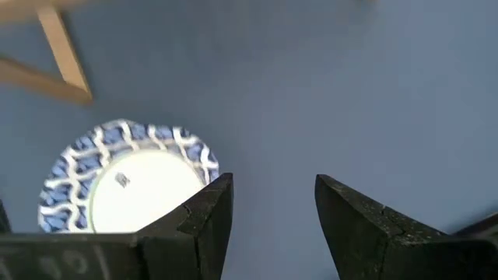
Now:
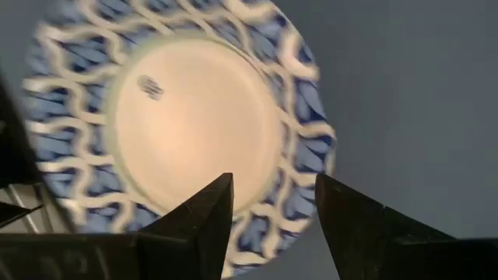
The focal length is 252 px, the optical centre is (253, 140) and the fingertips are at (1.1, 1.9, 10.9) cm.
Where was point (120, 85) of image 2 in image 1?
[99, 179]
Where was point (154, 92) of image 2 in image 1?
[123, 182]
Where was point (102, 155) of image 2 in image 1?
[82, 228]
